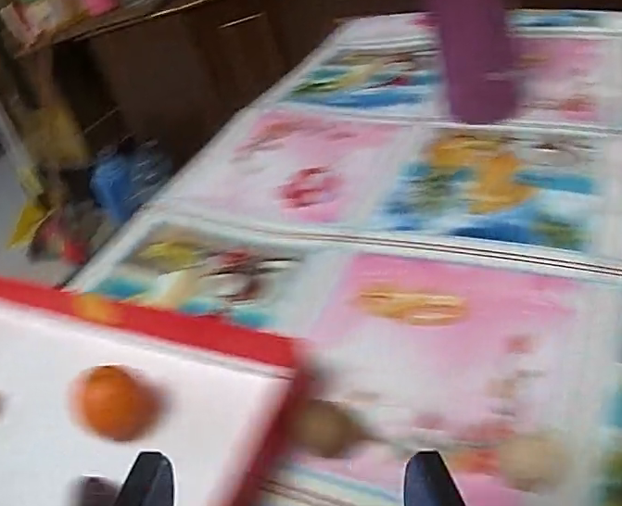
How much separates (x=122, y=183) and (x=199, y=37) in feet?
1.705

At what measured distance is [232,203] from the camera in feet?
1.243

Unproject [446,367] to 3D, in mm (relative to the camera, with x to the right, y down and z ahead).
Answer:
(58, 48, 235)

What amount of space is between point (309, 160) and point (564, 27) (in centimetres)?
27.7

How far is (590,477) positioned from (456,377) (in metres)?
0.071

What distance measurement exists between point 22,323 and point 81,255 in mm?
1721

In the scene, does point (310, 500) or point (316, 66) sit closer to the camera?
point (310, 500)

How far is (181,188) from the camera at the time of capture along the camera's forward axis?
40.1 centimetres

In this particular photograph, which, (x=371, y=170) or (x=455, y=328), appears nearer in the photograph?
(x=455, y=328)

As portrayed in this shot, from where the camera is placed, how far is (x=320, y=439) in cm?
20.5

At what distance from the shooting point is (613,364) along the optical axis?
21.0cm

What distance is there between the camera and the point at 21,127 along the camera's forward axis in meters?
2.069

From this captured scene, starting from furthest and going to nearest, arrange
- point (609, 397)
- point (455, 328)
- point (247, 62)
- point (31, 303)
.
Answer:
point (247, 62)
point (31, 303)
point (455, 328)
point (609, 397)

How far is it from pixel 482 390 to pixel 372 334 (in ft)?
0.201

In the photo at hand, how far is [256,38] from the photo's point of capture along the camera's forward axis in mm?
1433

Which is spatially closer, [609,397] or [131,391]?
[609,397]

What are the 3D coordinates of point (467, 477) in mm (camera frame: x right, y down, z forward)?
(58, 81, 191)

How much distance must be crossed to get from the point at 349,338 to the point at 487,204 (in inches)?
4.73

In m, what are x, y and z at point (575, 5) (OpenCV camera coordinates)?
(0.556, -0.539, 1.037)

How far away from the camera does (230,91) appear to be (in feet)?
4.939

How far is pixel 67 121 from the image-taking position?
194.8 cm

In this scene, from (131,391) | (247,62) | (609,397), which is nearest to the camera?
(609,397)

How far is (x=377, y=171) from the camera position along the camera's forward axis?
37.4 cm
